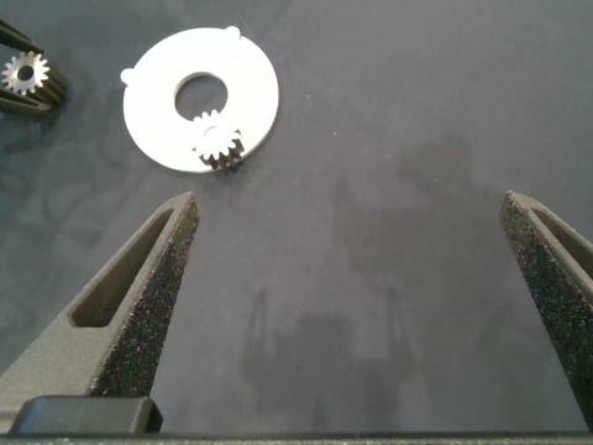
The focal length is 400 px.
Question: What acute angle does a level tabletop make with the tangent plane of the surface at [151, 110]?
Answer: approximately 3 degrees

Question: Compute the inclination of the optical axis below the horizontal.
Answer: approximately 76 degrees

